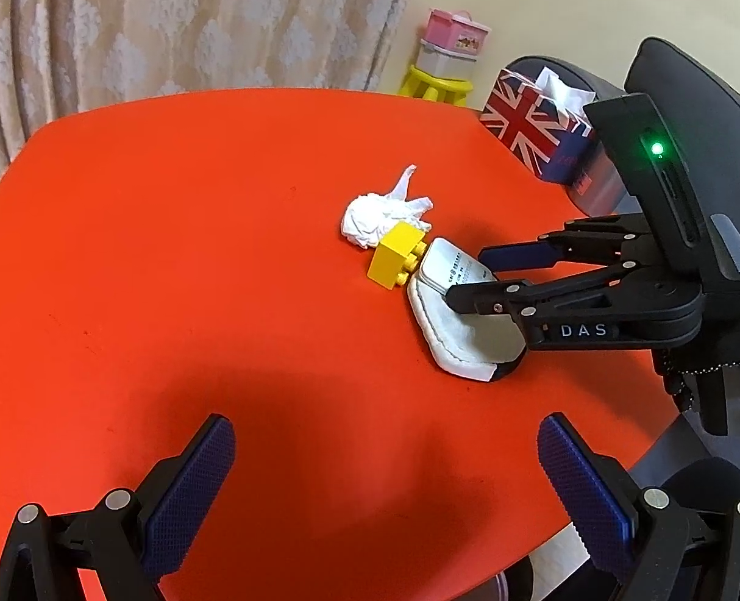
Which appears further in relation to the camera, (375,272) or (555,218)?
(555,218)

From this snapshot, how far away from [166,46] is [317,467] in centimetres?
108.1

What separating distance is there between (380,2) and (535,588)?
5.443 ft

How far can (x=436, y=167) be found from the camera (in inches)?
14.49

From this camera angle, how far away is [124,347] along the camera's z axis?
169mm

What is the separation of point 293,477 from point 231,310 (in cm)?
9.9

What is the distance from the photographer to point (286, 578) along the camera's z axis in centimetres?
12.2

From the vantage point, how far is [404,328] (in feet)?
0.731

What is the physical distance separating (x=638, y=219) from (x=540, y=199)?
0.224 meters

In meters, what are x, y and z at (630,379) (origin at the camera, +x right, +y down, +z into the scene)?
(0.209, 0.062, 0.244)

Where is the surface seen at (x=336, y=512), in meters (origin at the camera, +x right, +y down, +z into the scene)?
(-0.016, 0.093, 0.146)

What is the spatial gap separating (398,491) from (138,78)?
1.133 m

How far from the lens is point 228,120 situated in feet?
1.122

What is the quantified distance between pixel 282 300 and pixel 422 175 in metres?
0.209

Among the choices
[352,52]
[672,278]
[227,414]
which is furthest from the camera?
[352,52]

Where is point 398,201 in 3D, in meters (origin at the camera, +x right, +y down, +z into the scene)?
(0.019, -0.067, 0.248)

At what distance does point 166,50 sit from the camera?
28.74 inches

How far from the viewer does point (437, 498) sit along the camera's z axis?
0.160m

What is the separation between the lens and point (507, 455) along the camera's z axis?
0.182 meters

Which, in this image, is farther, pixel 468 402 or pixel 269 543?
pixel 468 402

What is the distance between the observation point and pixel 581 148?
1.284 ft

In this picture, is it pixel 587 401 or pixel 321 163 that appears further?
pixel 321 163

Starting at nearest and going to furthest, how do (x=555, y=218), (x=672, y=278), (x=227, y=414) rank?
(x=672, y=278) → (x=227, y=414) → (x=555, y=218)
